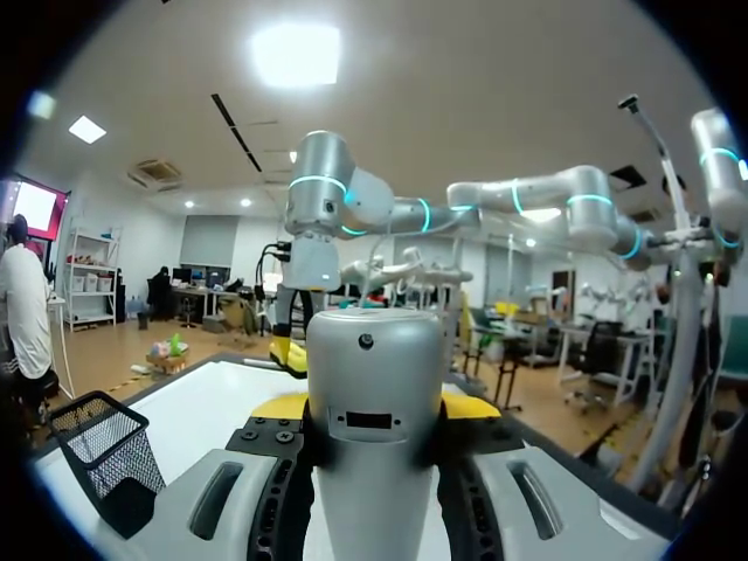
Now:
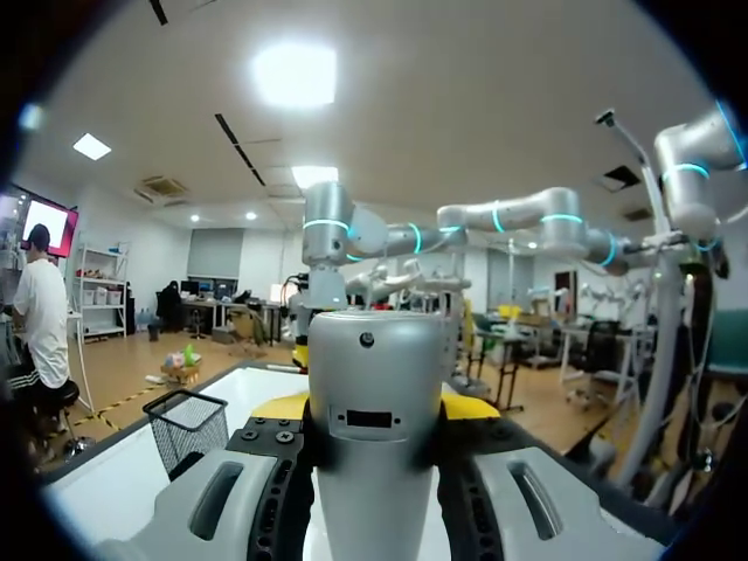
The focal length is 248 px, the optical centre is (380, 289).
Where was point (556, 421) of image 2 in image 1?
[555, 422]
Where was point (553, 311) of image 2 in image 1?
[551, 310]
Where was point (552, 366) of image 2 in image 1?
[549, 366]
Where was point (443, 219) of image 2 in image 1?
[454, 197]
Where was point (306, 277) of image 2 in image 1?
[288, 247]
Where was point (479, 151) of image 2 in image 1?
[484, 142]
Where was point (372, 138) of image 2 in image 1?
[373, 123]
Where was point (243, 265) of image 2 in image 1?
[236, 253]
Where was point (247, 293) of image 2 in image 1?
[239, 282]
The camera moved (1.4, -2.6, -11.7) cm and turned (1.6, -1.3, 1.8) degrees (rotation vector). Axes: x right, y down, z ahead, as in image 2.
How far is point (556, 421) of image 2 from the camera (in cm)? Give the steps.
In image 1: (555, 422)
Lens distortion: too large to triangulate
Depth ≈ 152.2 cm
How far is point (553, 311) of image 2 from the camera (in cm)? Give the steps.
In image 1: (551, 310)
Lens distortion: too large to triangulate
Depth ≈ 402.3 cm
